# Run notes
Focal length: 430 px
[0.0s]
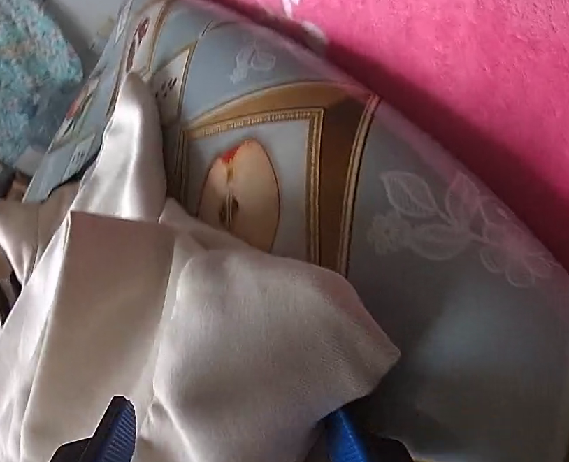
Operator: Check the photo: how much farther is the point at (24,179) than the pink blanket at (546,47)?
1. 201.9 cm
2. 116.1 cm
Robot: 2
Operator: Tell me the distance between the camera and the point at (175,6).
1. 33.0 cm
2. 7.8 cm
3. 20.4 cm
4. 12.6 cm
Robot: 1
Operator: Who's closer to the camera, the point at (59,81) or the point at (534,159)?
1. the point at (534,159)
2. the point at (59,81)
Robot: 1
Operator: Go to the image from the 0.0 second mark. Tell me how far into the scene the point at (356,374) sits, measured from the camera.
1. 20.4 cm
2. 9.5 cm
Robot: 2
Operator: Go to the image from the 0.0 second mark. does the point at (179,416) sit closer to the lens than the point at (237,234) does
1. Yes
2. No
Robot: 1
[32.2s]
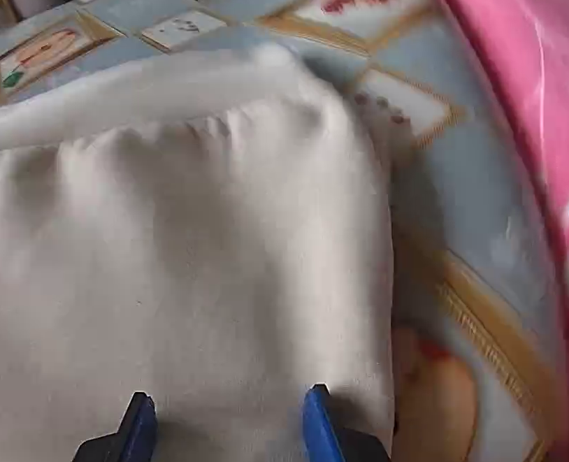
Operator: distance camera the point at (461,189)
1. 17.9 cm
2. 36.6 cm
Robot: 1
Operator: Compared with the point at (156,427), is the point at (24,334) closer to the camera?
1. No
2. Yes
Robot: 1
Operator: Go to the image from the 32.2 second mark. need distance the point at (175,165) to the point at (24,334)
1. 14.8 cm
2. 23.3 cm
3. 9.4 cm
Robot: 3
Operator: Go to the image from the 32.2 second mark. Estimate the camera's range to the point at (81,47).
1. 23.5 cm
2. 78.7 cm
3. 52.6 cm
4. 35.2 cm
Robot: 4
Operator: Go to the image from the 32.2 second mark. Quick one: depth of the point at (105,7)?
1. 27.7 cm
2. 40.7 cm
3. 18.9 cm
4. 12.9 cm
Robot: 2
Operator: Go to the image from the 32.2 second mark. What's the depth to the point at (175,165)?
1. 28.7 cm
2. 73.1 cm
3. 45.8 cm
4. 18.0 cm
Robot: 4
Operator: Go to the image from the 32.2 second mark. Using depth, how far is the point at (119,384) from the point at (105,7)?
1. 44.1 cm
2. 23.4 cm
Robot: 1
